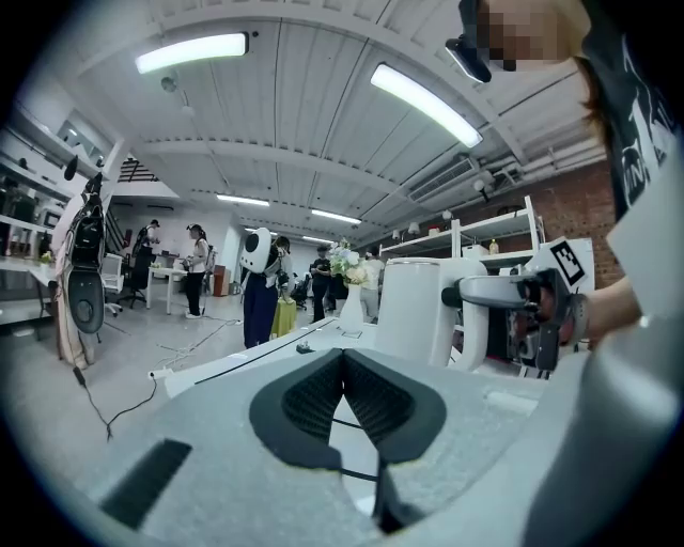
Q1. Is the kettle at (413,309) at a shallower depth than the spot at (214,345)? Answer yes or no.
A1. Yes.

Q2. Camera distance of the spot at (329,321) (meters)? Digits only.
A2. 0.826

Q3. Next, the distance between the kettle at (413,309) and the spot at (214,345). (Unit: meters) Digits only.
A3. 2.434

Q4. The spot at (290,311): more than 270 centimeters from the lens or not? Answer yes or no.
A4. No.

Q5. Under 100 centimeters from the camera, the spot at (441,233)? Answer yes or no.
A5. No.

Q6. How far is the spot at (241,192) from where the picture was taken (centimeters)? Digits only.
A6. 349.5

